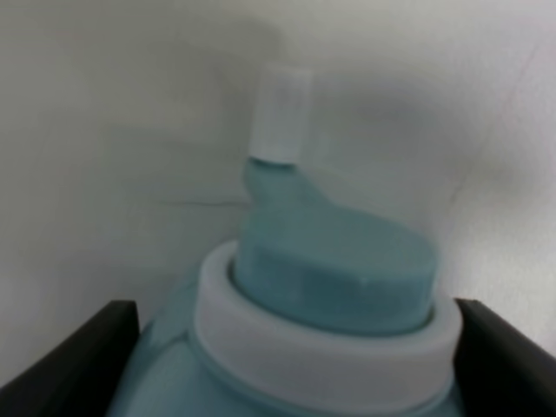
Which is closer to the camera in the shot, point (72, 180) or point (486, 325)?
point (486, 325)

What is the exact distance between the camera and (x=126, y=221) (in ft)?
0.448

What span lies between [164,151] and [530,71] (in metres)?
0.086

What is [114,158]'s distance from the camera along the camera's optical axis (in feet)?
0.435

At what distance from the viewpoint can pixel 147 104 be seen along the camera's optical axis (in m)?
0.128

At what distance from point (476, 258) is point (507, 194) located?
0.017 metres

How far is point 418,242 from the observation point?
0.416ft

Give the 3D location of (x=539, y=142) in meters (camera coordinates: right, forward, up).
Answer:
(0.058, 0.120, 0.015)

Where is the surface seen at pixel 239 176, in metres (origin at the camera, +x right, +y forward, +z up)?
(-0.010, 0.127, 0.008)

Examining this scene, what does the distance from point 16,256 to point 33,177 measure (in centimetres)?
2.3

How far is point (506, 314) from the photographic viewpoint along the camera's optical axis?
131 mm

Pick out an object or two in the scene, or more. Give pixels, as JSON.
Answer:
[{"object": "sharpener", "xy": [326, 287]}]

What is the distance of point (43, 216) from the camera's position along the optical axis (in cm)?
13.9

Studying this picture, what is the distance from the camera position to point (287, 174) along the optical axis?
0.411 ft

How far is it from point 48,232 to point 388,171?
8.9 cm

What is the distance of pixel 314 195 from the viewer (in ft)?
0.417
